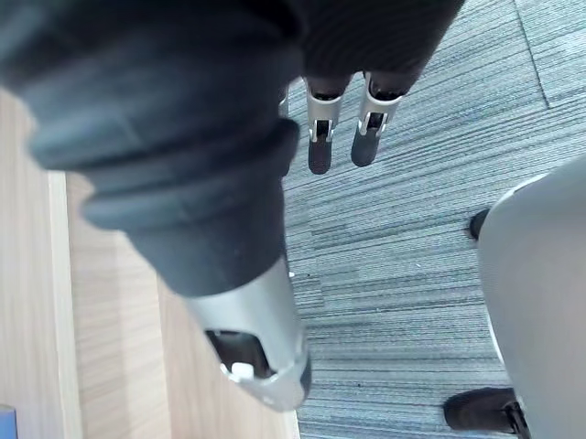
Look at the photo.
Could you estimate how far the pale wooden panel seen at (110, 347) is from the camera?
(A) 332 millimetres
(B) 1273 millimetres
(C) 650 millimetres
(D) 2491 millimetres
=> (C)
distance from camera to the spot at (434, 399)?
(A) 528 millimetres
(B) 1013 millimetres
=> (A)
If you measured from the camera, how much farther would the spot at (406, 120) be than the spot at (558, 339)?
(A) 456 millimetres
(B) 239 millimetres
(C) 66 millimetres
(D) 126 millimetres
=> (A)
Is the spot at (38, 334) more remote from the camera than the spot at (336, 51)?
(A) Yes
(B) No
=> (A)
